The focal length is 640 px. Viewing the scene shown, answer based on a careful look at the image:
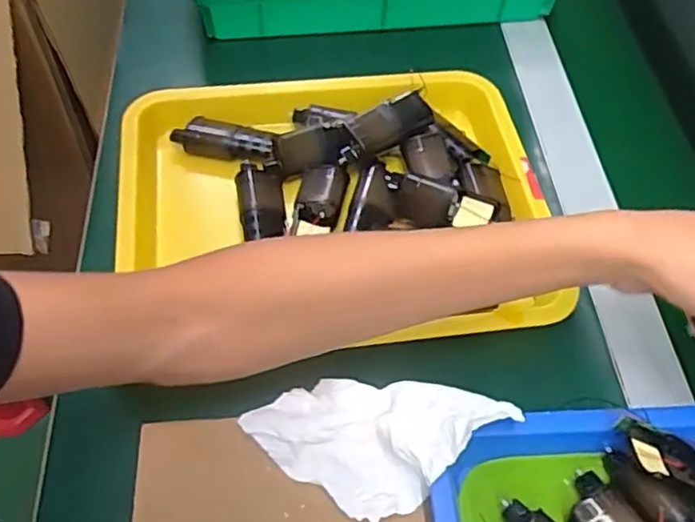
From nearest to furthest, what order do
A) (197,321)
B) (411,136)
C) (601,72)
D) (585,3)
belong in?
1. (197,321)
2. (411,136)
3. (585,3)
4. (601,72)

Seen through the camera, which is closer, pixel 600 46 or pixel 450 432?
pixel 450 432

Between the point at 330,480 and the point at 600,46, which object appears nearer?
the point at 330,480

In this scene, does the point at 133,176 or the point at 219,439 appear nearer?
the point at 219,439

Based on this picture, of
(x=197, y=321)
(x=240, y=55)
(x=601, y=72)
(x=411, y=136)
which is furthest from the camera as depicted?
(x=601, y=72)

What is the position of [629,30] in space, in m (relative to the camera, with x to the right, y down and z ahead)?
(0.586, -0.480, 1.354)

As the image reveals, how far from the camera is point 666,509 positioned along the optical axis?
37.9 cm

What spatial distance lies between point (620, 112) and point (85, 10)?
1.18 metres

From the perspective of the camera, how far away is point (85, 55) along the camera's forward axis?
89.9 centimetres

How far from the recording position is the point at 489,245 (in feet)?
1.11

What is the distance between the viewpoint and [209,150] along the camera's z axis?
55.0 centimetres

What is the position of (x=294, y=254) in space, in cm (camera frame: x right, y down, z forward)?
(-2.9, -0.3, 34.8)

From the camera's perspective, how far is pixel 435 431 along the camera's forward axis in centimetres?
39.0

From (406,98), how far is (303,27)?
0.537 feet

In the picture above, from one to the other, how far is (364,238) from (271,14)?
36.3cm

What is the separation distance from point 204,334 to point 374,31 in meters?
0.45

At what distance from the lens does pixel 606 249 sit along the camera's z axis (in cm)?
32.7

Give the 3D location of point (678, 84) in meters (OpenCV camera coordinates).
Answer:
(0.730, -0.389, 1.440)

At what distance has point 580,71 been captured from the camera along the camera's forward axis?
1436 millimetres

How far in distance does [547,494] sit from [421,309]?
0.15 metres

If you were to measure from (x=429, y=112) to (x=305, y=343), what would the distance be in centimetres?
28.6

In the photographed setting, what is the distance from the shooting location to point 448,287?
13.65 inches

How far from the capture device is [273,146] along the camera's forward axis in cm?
53.8
